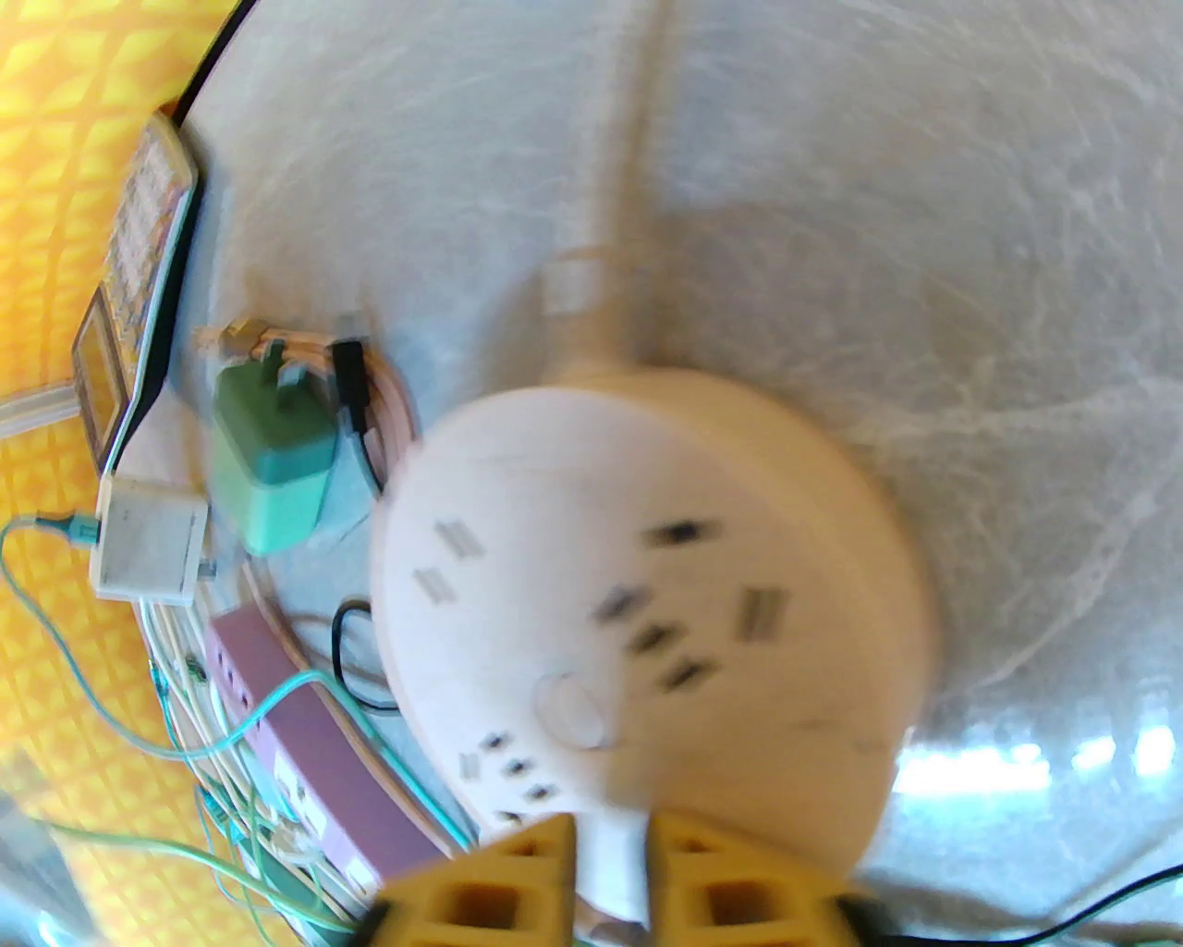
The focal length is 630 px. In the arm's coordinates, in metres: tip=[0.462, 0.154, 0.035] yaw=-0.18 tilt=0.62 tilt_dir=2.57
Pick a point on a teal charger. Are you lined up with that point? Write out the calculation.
Teal charger: at (273, 429)
Spot straight below the gripper: (619, 805)
Offset right in the picture ≈ -0.115 m
Offset up in the picture ≈ 0.053 m
Picture right, in the arm's axes = (cos(yaw), sin(yaw)) = (cos(-0.18), sin(-0.18)) = (0.984, -0.179)
Picture up, in the arm's axes = (-sin(yaw), cos(yaw)) = (0.179, 0.984)
Move = offset right × picture right + offset up × picture up = -0.115 × (0.984, -0.179) + 0.053 × (0.179, 0.984) = (-0.104, 0.073) m
New position = tip + move = (0.462, 0.154) + (-0.104, 0.073) = (0.358, 0.227) m
Length of the move = √((-0.104)² + 0.073²) = 0.127 m
Lined up (within 0.02 m)? 0.127 ≥ 0.02, so no
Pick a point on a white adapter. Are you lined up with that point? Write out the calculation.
White adapter: at (145, 557)
Spot straight below the gripper: (619, 805)
Offset right in the picture ≈ -0.249 m
Offset up in the picture ≈ -0.007 m, after correcting for the viewing angle (in raw pixels, the point is above the landing spot)
Picture right, in the arm's axes = (cos(yaw), sin(yaw)) = (cos(-0.18), sin(-0.18)) = (0.984, -0.179)
Picture up, in the arm's axes = (-sin(yaw), cos(yaw)) = (0.179, 0.984)
Move = offset right × picture right + offset up × picture up = -0.249 × (0.984, -0.179) + (-0.007) × (0.179, 0.984) = (-0.246, 0.038) m
New position = tip + move = (0.462, 0.154) + (-0.246, 0.038) = (0.216, 0.192) m
Length of the move = √((-0.246)² + 0.038²) = 0.249 m
Lined up (within 0.02 m)? 0.249 ≥ 0.02, so no
